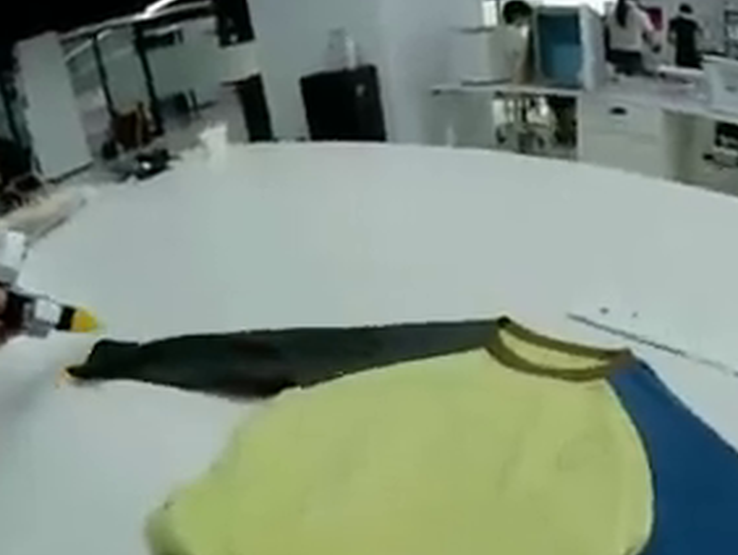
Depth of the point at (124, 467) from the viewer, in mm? 416 millimeters
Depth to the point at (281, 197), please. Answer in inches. 41.9 inches
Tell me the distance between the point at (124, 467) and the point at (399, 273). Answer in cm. 38.8 centimeters
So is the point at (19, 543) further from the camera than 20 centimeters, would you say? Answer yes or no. yes
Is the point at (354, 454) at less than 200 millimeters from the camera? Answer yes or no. no
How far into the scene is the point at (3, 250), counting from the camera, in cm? 52.0 centimeters
